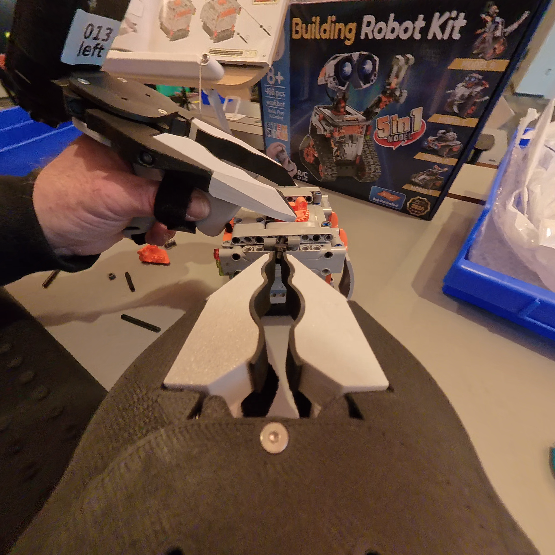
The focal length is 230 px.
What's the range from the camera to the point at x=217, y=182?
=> 147 mm.
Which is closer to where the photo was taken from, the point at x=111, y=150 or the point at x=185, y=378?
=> The point at x=185, y=378.
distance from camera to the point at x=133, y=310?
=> 247 mm.
